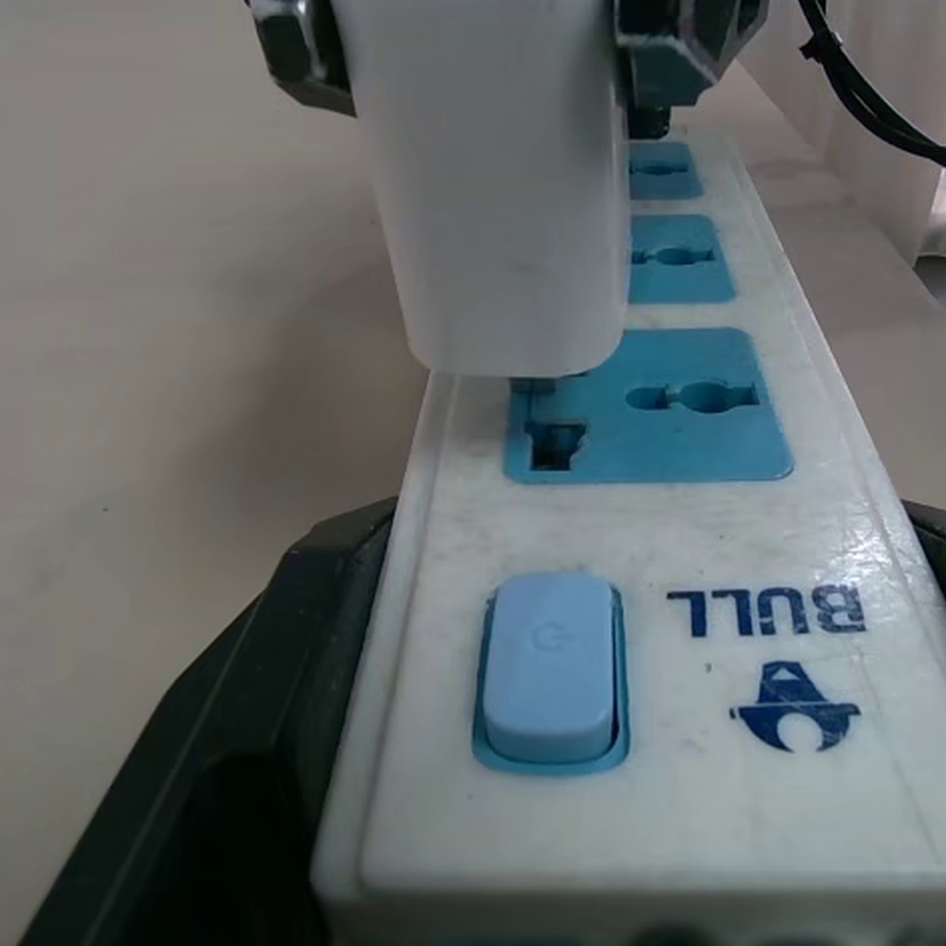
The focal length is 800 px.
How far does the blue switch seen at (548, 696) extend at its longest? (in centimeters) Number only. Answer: 1.8
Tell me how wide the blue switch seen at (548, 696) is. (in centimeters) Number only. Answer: 1.1
